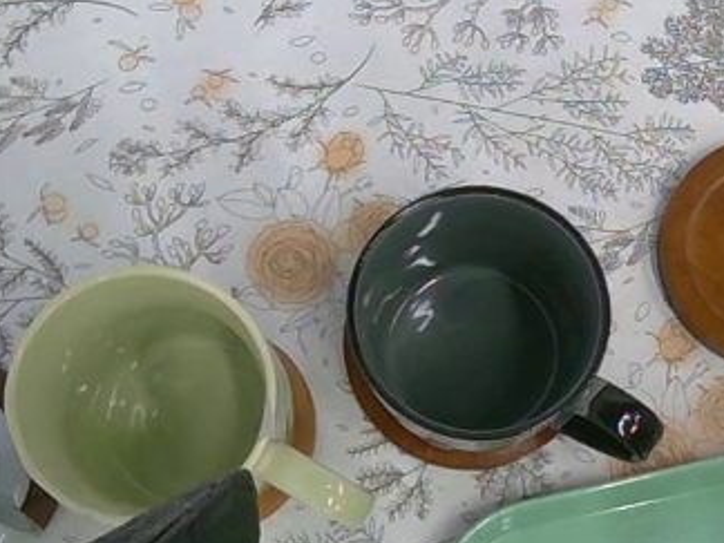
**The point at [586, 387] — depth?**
325 mm

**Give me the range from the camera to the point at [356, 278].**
334 mm

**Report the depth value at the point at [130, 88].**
468 mm

